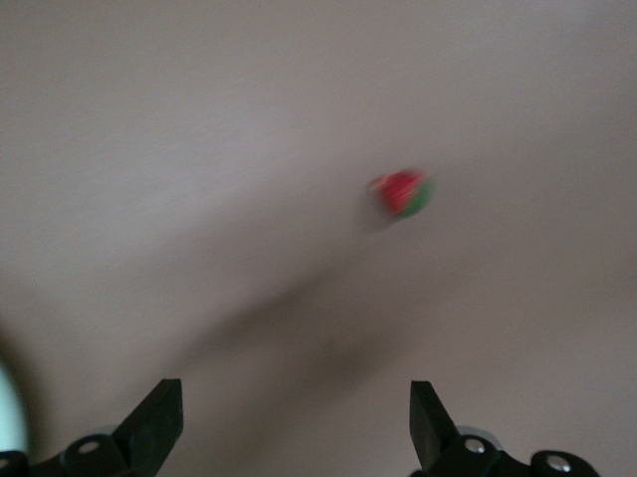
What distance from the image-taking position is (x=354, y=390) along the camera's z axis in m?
0.283

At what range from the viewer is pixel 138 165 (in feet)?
0.789

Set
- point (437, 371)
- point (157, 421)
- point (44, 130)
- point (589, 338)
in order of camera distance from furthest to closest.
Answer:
point (589, 338)
point (437, 371)
point (44, 130)
point (157, 421)

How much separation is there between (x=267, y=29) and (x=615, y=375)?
1.292 ft

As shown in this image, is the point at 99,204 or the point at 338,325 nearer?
the point at 99,204

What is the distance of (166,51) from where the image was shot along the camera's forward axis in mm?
237

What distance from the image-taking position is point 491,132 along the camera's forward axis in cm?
28.6

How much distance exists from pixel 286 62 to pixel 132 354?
0.216m

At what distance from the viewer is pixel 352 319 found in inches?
10.95

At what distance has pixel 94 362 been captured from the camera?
0.246 meters

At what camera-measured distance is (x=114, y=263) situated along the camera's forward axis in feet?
0.798

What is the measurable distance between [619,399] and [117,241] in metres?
0.423

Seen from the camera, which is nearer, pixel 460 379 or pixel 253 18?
pixel 253 18

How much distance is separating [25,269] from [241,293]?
0.429ft

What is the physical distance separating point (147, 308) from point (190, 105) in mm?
133

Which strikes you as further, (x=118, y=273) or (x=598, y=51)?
(x=598, y=51)

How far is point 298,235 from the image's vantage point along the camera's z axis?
26.4 centimetres

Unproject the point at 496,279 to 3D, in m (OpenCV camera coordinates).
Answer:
(0.136, 0.029, 0.299)

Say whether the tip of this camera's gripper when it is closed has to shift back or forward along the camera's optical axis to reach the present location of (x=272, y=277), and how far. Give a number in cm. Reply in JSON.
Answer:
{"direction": "forward", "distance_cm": 9.9}

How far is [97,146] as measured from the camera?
23.5cm

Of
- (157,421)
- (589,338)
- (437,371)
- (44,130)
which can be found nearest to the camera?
(157,421)

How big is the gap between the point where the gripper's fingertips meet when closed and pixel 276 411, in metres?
0.126

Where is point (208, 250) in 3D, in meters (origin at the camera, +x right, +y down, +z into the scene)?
(-0.074, 0.005, 0.254)

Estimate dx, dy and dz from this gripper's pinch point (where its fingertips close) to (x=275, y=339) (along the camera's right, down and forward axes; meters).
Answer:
(-0.022, 0.005, 0.104)

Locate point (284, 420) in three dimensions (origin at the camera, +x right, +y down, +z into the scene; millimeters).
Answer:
(-27, 128, 275)

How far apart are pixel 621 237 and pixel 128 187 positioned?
381 mm

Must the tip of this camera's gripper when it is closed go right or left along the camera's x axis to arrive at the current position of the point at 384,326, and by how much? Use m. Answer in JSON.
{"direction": "right", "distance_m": 0.057}
